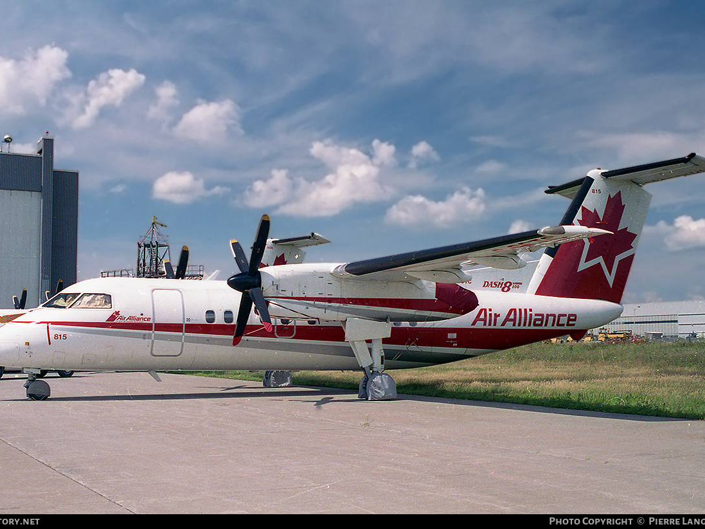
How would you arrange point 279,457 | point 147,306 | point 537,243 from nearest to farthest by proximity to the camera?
point 279,457 → point 537,243 → point 147,306

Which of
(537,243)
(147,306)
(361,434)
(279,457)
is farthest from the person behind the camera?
(147,306)

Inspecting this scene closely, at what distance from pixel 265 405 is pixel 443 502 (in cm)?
1062

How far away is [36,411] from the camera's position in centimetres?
1428

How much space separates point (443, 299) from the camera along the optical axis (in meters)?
18.9

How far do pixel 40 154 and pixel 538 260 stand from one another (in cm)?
5326

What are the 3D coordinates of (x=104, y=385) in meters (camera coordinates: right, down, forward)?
(-9.20, 4.48, 23.65)

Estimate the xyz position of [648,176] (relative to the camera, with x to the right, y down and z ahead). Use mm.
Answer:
(8193, -2438, 17838)

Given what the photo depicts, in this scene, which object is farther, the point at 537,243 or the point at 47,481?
the point at 537,243

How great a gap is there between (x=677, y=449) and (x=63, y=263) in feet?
200

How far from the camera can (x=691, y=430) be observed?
1121 cm

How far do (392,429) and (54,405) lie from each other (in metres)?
9.01

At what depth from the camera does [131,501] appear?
6.15m

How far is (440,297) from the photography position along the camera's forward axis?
18.9 metres

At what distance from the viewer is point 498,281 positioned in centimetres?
2141

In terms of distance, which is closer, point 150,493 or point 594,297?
point 150,493

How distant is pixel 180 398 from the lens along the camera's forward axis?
18.2 metres

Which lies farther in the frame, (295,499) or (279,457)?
(279,457)

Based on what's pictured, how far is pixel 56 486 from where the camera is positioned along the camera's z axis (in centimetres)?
681

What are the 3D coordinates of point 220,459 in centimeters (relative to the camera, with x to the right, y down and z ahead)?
(-176, 260, 854)

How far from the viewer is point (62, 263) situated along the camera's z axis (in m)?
60.7

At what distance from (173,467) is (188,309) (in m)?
10.4

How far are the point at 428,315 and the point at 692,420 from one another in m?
7.71
